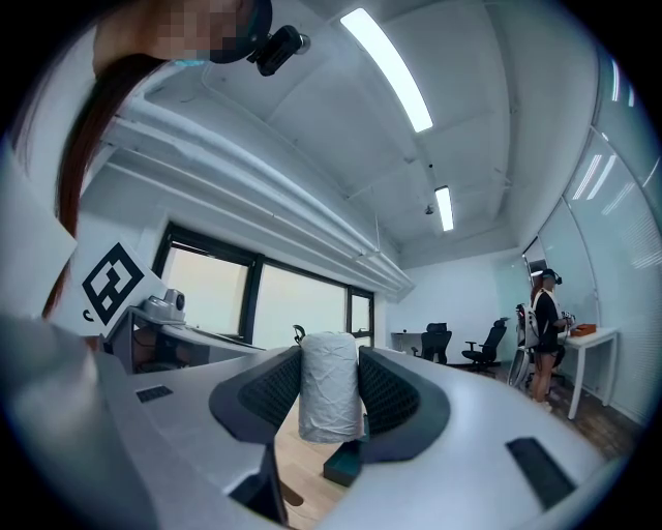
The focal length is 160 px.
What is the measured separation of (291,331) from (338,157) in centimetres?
244.4

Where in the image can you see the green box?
(342,462)

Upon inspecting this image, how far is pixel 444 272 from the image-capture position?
3390 millimetres

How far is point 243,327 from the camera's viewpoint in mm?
1319

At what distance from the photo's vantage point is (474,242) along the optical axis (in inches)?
119.77

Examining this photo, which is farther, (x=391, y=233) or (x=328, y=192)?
(x=391, y=233)

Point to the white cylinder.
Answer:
(329, 385)

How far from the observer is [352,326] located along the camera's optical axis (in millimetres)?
2689

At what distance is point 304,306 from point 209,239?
53.15 inches

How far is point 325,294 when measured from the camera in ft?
7.67

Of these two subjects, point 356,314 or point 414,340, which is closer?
point 356,314

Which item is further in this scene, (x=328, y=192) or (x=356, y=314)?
(x=356, y=314)

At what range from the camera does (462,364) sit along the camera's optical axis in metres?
2.50

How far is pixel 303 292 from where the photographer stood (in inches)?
80.12

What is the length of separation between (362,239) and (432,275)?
2.96 metres

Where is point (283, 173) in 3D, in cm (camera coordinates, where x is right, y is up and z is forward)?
(-54.6, 107.5, 157.7)

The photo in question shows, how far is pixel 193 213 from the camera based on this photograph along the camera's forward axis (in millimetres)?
947

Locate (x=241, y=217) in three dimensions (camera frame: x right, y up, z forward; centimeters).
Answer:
(-79.6, 43.9, 122.7)

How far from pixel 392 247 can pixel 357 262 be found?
191.1cm
